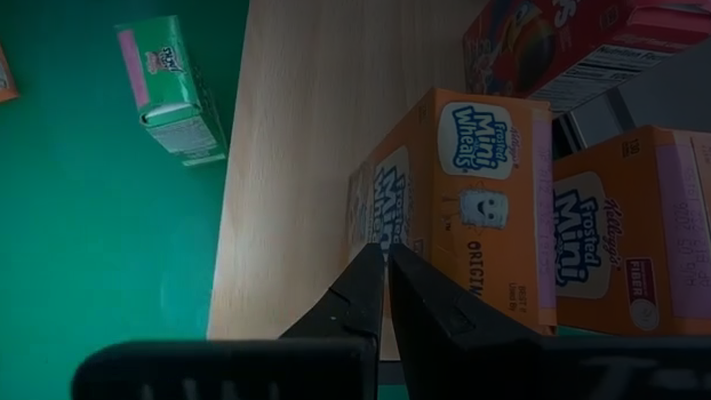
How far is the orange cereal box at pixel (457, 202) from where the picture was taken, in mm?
around 102 mm
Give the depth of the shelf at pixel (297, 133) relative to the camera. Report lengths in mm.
around 225 mm
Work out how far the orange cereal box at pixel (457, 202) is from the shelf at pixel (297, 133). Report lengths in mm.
around 144 mm
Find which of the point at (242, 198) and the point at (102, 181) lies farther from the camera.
the point at (102, 181)
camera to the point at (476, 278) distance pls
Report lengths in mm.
around 98 mm
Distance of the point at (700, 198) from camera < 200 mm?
yes
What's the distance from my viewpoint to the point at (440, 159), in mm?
around 104 mm
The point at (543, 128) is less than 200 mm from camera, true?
yes
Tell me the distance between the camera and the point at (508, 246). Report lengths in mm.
around 101 mm
